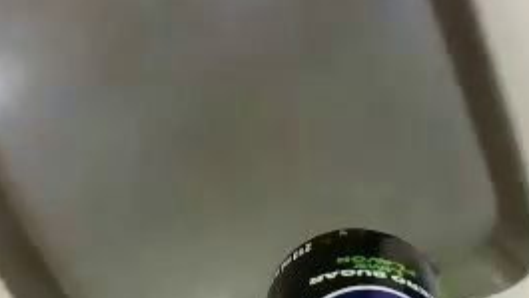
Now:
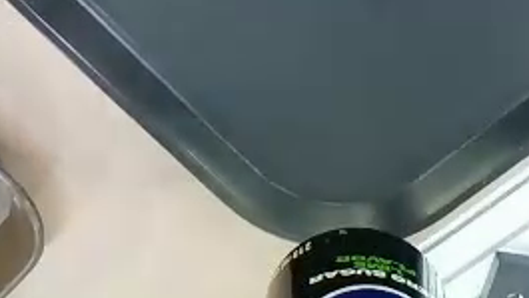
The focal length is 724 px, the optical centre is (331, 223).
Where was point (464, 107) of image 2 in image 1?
out of view
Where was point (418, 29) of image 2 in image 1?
out of view
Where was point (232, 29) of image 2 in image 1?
out of view
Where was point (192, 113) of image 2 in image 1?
out of view
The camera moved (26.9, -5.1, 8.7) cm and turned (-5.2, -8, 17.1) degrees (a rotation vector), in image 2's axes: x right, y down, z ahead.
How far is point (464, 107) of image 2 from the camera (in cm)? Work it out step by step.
Match in image 1: out of view, so can't triangulate
Estimated depth ≈ 27.0 cm
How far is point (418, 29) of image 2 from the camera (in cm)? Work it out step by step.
Match in image 1: out of view, so can't triangulate
Estimated depth ≈ 25.4 cm
